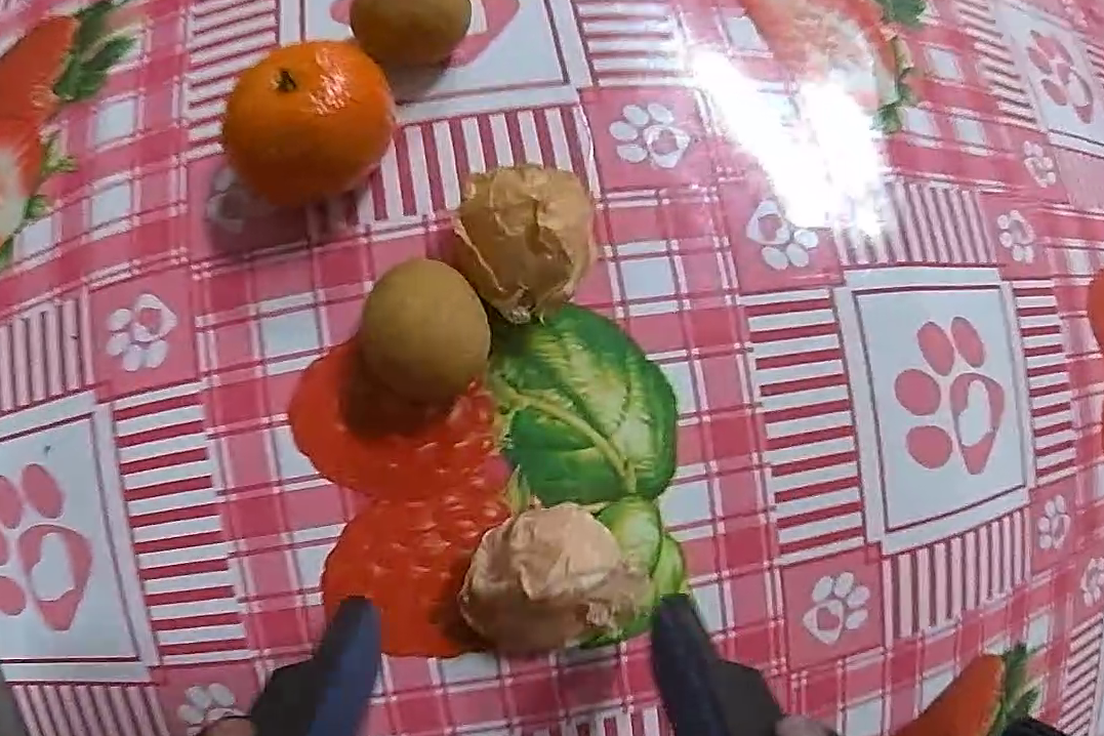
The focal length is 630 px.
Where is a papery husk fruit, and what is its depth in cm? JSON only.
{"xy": [550, 578], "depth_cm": 11.1}
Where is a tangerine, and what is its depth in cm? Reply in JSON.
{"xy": [310, 123], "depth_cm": 10.6}
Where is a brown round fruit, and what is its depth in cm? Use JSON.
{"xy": [425, 328], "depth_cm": 11.4}
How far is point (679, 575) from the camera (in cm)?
14.1
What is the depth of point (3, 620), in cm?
13.0
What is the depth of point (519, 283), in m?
0.12
